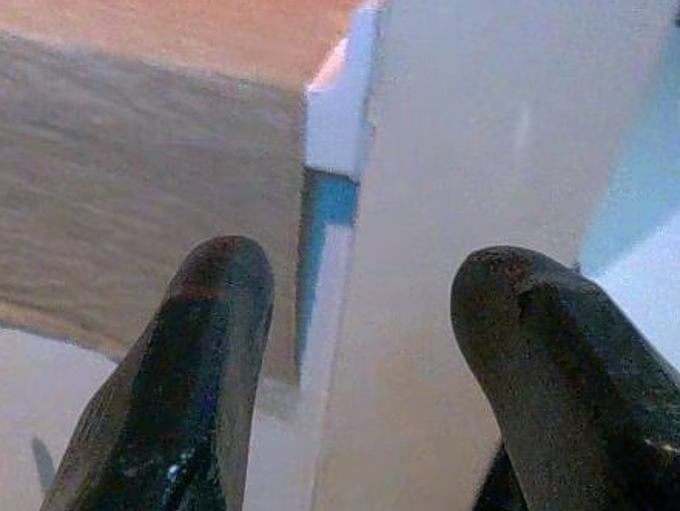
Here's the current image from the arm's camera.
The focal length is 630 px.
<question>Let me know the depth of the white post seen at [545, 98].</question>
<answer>About 8.7 in.</answer>
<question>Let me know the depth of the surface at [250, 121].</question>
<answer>About 10.1 in.</answer>
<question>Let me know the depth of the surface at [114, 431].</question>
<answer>About 2.4 in.</answer>
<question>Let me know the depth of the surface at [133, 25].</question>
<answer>About 11.5 in.</answer>
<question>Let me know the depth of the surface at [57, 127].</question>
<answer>About 11.4 in.</answer>
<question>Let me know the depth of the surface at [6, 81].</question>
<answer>About 11.1 in.</answer>
